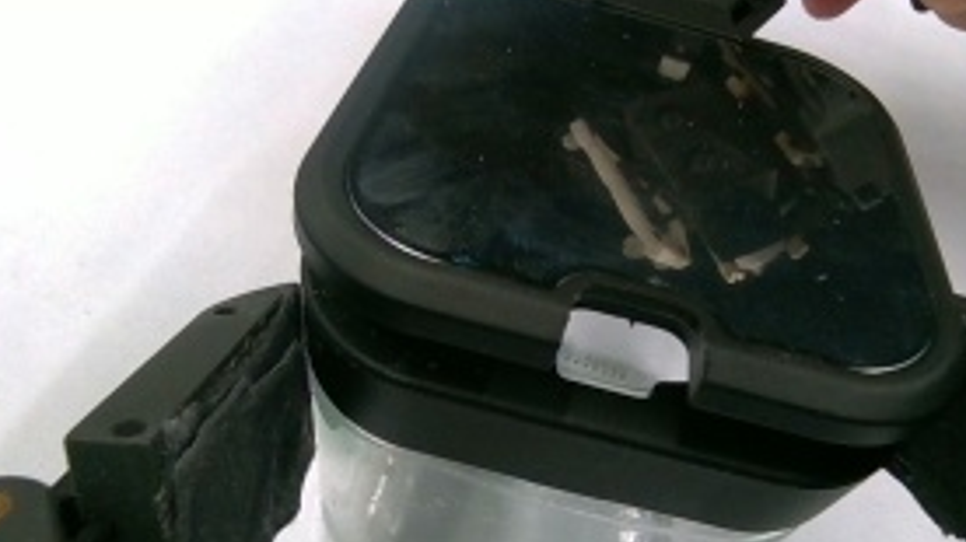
Prompt: Measure the width of the lid at (582, 159) from the image. (Unit: mm) Digits only.
Response: 67

